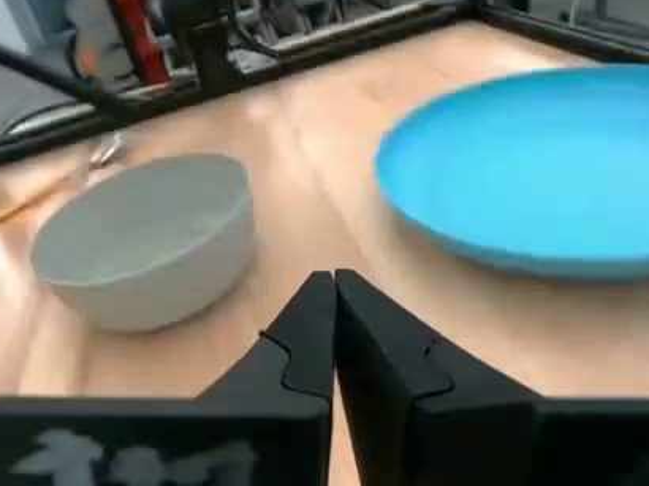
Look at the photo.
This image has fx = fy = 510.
The Euclidean distance from the gripper fingertips to the plate at pixel [580, 171] is 31.0 centimetres.
